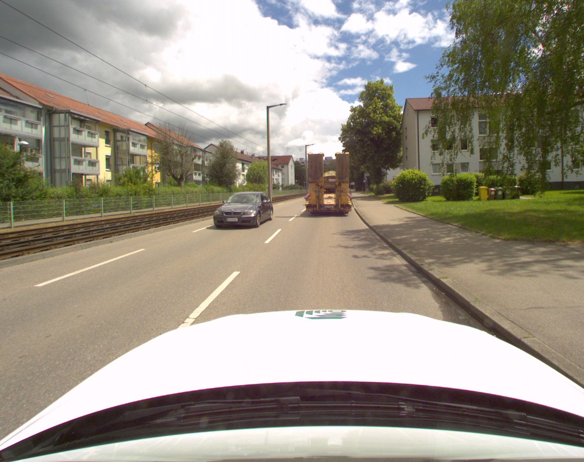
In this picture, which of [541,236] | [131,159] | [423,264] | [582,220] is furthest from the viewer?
[131,159]

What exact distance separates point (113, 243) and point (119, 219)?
10810mm

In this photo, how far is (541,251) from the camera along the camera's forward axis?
6.19 m

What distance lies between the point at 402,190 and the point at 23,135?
2963 centimetres

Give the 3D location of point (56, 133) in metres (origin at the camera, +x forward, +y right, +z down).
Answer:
(27.20, -19.63, -8.19)

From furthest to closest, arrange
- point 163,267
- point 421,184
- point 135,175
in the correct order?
point 135,175 → point 421,184 → point 163,267

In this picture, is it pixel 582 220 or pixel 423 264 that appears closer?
pixel 423 264

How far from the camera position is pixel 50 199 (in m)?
18.8

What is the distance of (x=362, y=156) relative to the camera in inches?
1669

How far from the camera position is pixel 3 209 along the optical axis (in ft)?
54.5

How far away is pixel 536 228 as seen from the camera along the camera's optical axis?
810cm

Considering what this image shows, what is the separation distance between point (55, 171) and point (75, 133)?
3565mm

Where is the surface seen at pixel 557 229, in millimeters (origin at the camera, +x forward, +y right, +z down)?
(7574, 6838, -27)

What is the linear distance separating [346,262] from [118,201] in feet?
73.3

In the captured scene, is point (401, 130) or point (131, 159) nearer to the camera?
point (131, 159)

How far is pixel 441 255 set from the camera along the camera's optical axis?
6284mm

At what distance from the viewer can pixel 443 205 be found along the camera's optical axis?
52.0ft

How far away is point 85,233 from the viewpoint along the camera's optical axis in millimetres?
12793

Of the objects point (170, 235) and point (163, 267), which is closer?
point (163, 267)

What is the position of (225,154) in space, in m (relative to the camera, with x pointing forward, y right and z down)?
(43.15, -8.92, -10.45)

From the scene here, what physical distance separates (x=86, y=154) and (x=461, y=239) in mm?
34810

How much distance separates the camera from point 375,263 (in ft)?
21.1

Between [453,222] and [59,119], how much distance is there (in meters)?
31.3
